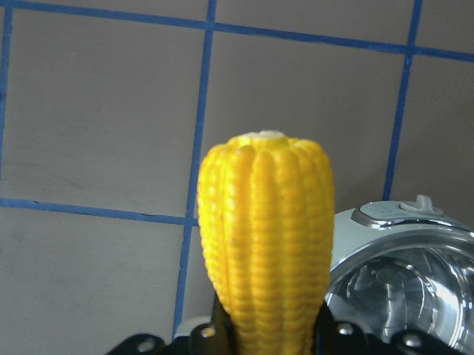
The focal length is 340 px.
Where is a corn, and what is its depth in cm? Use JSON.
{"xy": [265, 188], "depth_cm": 10.9}
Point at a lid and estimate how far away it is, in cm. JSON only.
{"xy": [409, 280], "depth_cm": 39.2}
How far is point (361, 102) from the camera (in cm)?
41.7
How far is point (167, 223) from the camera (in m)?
0.426
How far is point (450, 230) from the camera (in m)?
0.306
